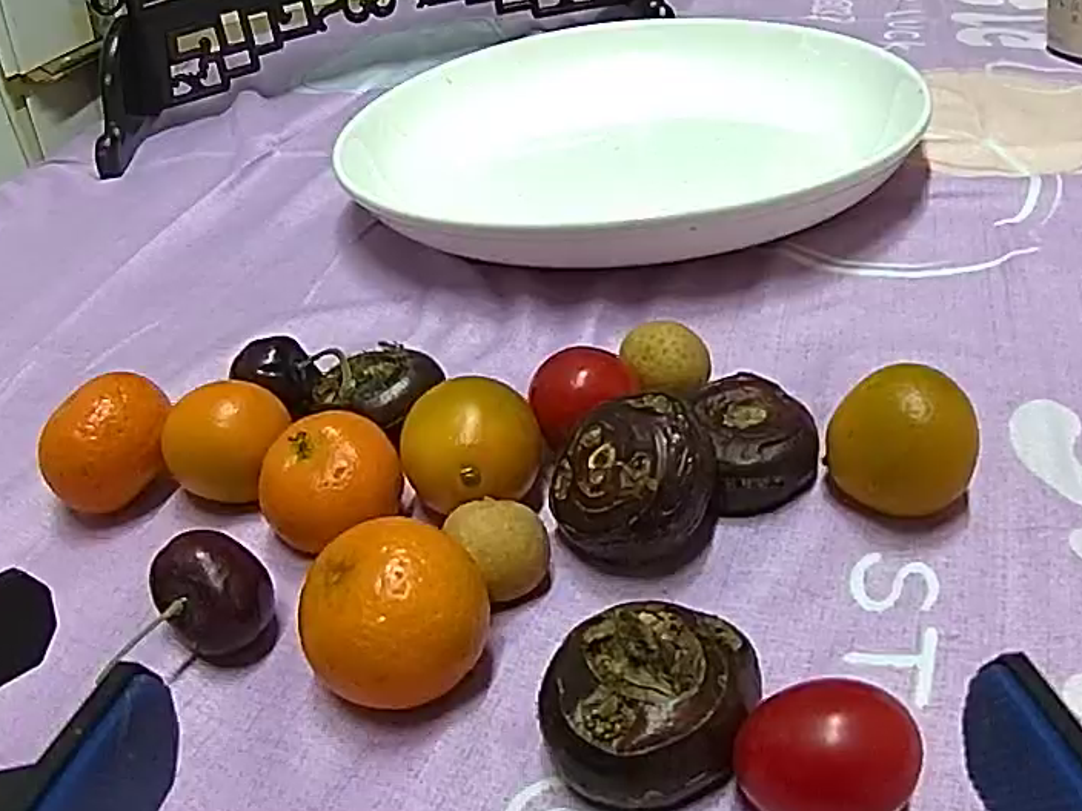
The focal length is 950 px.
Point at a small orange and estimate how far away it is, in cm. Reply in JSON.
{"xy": [388, 598], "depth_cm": 18.0}
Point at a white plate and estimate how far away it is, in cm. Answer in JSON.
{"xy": [635, 140], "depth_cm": 42.7}
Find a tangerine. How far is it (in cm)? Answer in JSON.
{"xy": [97, 452], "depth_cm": 24.6}
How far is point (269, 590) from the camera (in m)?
0.211
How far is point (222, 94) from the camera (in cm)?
62.8
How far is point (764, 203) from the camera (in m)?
0.291
